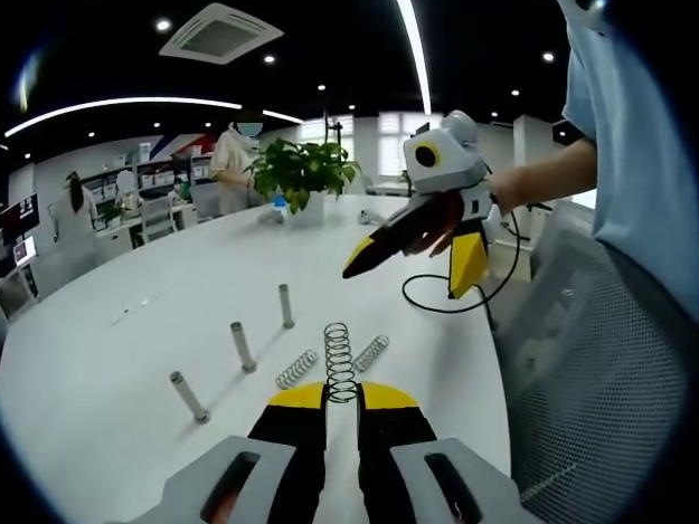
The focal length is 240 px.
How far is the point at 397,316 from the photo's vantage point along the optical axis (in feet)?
1.019

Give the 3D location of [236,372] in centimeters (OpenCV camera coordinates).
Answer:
(-12.0, 11.6, 20.9)

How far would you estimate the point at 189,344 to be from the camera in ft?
0.788

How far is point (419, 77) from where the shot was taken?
2.761 m

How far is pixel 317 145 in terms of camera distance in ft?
2.430

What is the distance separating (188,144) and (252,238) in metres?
5.963

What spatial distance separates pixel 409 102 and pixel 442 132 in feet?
18.282

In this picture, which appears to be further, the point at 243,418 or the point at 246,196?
the point at 246,196

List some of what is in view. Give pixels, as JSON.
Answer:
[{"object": "long white ceiling strip lights", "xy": [416, 44]}]

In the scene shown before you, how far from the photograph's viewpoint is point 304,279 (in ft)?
1.388

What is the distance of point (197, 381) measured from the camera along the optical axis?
0.613 feet

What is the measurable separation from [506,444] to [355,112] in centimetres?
628.6

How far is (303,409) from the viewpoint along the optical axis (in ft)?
0.243

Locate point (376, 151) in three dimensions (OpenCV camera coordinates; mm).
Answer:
(641, -2647, 5166)

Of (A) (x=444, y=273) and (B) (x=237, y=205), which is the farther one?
(B) (x=237, y=205)

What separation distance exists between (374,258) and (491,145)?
5557 mm

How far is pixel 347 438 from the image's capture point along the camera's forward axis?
0.147 m

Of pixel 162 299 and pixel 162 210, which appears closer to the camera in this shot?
pixel 162 299
